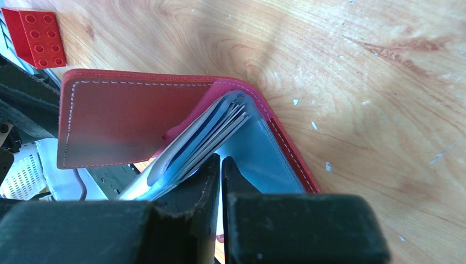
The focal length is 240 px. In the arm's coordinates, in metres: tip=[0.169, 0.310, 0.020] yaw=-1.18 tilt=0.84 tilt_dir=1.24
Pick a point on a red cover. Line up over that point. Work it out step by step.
Red cover: pixel (128, 110)
Where the gripper would land: (229, 154)
Gap right in the picture ≈ -0.008 m
Gap up in the picture ≈ 0.041 m
Picture right, in the arm's axes = (cos(yaw), sin(yaw)) = (cos(-1.18), sin(-1.18)) = (0.381, -0.925)
Picture up, in the arm's axes = (-sin(yaw), cos(yaw)) = (0.925, 0.381)
Move = gap right × picture right + gap up × picture up = -0.008 × (0.381, -0.925) + 0.041 × (0.925, 0.381) = (0.035, 0.023) m
Target = tip + move = (0.169, 0.310) + (0.035, 0.023) = (0.204, 0.333) m
Length of the move = √(0.035² + 0.023²) = 0.042 m
Lined up before the move (within 0.02 m)? 0.042 ≥ 0.02, so no
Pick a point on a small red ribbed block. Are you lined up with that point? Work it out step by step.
Small red ribbed block: pixel (31, 24)
Where the gripper would land: (229, 154)
Gap right in the picture ≈ -0.270 m
Gap up in the picture ≈ 0.091 m
Picture right, in the arm's axes = (cos(yaw), sin(yaw)) = (cos(-1.18), sin(-1.18)) = (0.381, -0.925)
Picture up, in the arm's axes = (-sin(yaw), cos(yaw)) = (0.925, 0.381)
Move = gap right × picture right + gap up × picture up = -0.270 × (0.381, -0.925) + 0.091 × (0.925, 0.381) = (-0.019, 0.284) m
Target = tip + move = (0.169, 0.310) + (-0.019, 0.284) = (0.150, 0.594) m
Length of the move = √((-0.019)² + 0.284²) = 0.285 m
Lined up (within 0.02 m)? 0.285 ≥ 0.02, so no
